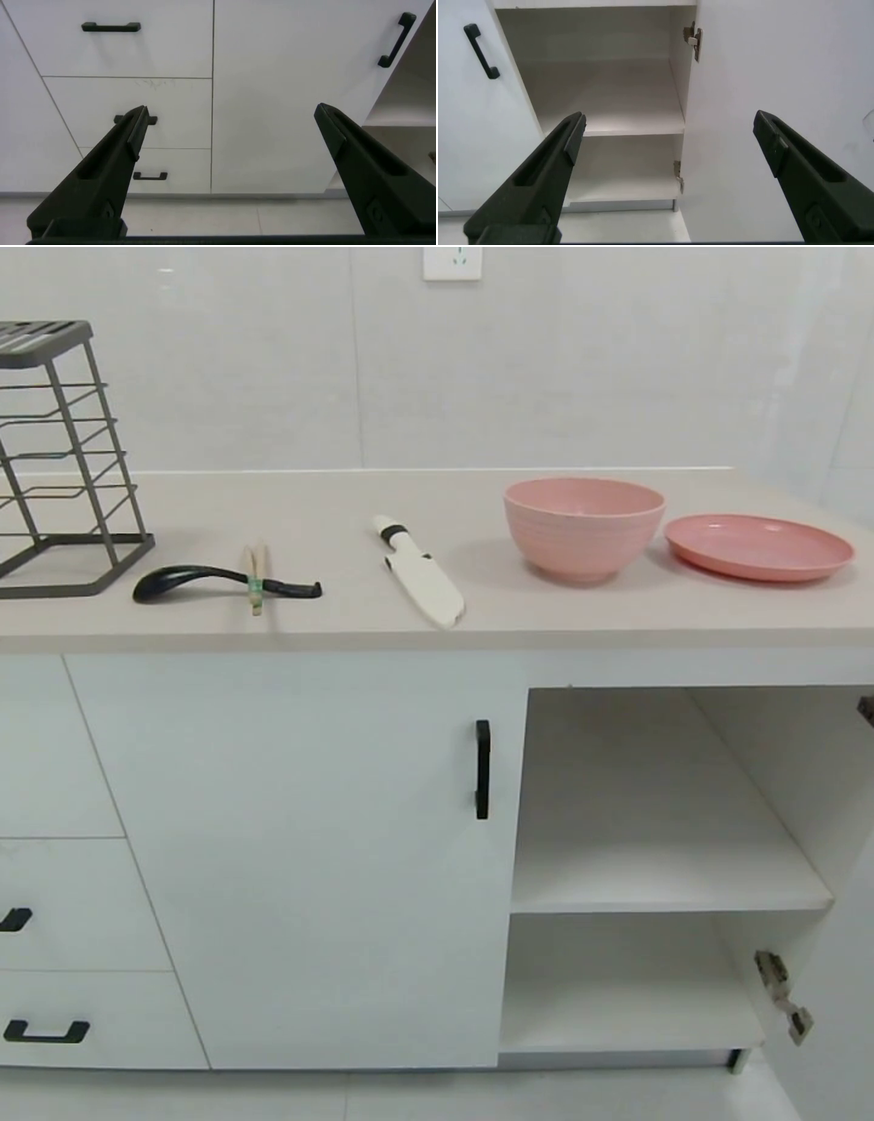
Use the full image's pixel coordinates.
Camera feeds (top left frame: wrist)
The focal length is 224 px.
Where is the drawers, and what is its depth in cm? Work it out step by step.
Location: (129, 50)
Edge pixels: (22, 38), (211, 38)
Apparent span = 211 - 22 = 189 px
Real span ~ 37.6 cm
Depth = focal length * real span / apparent span = 224 * 37.6 / 189 = 44.6 cm
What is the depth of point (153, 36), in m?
0.436
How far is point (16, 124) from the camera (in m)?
0.578
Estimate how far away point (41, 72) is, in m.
0.488
